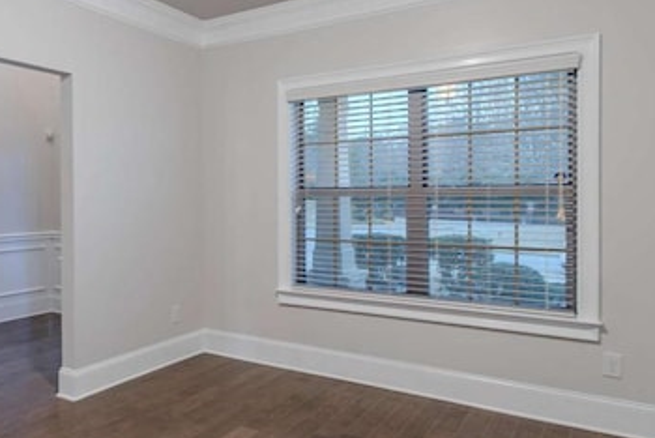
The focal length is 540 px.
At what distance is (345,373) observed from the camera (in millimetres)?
3897

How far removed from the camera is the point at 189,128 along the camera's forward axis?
4233 millimetres

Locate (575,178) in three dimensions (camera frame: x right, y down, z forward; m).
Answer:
(1.35, -0.23, 3.28)

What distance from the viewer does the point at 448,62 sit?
11.5ft

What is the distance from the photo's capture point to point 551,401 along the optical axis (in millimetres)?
3340

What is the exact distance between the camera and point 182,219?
417 cm

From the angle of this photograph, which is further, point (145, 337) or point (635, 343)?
point (145, 337)

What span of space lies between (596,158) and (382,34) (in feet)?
4.91

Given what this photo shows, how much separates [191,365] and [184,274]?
706 millimetres

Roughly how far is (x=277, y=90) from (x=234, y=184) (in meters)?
0.81

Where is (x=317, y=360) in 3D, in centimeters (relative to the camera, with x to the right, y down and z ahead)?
(-10, 103, 399)

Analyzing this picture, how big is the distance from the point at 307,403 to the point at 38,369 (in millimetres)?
2064

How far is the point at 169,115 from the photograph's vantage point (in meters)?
4.02

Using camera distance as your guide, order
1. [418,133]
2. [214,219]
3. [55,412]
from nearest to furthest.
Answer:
[55,412], [418,133], [214,219]

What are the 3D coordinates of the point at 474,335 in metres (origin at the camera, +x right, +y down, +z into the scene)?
(0.87, 0.71, 3.52)

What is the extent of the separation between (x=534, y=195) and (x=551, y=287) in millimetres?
541

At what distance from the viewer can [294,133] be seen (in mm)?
4082

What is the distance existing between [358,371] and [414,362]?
16.1 inches

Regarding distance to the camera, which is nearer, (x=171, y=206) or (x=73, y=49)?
(x=73, y=49)

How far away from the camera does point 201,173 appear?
438cm

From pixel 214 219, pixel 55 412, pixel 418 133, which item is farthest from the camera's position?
pixel 214 219

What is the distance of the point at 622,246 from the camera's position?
3.17m

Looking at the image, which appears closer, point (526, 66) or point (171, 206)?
point (526, 66)
